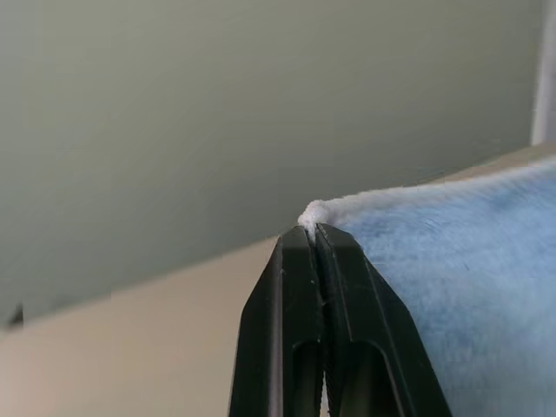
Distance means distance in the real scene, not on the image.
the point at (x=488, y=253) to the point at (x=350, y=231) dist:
48 mm
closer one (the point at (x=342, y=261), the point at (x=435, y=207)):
The point at (x=342, y=261)
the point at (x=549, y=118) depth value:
818 mm
